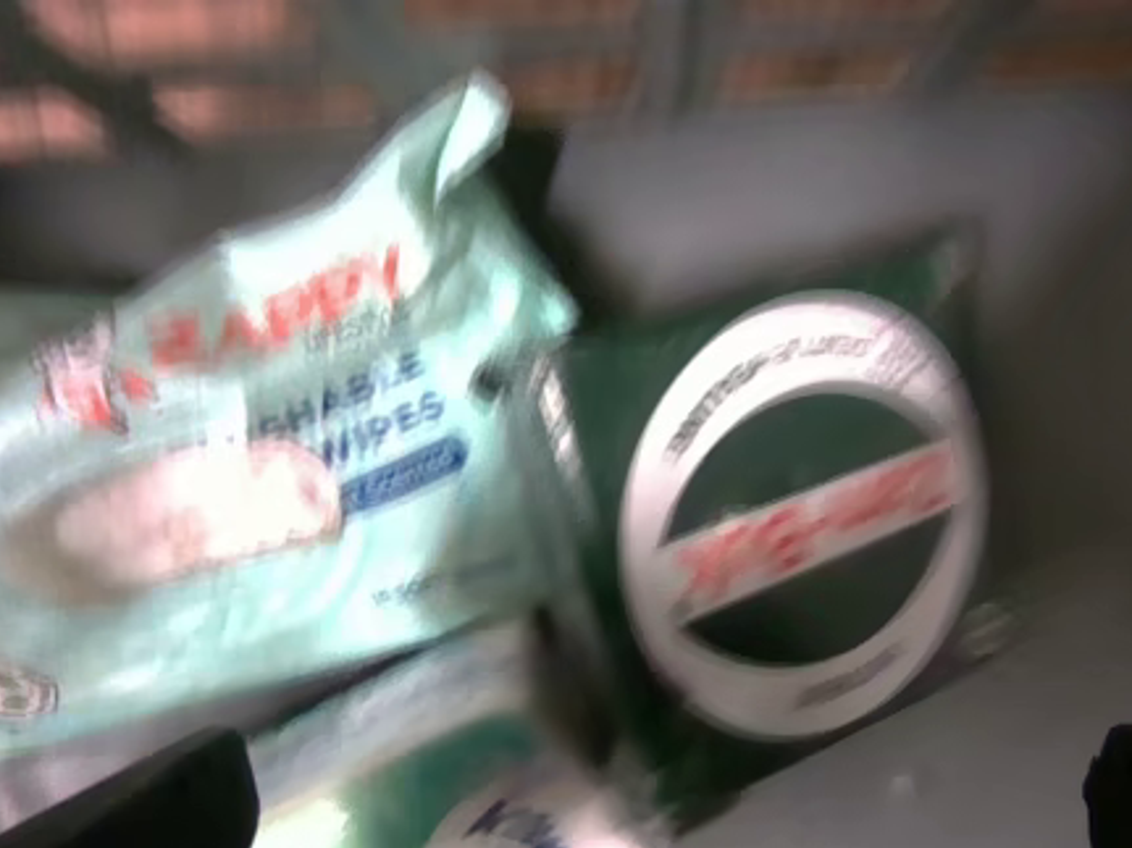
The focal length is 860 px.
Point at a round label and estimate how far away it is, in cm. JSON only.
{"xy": [828, 353], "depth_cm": 11.1}
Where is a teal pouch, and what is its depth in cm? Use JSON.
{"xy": [169, 510], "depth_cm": 11.2}
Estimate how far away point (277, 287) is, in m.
0.107
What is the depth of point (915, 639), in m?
0.120
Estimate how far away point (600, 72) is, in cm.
11.1
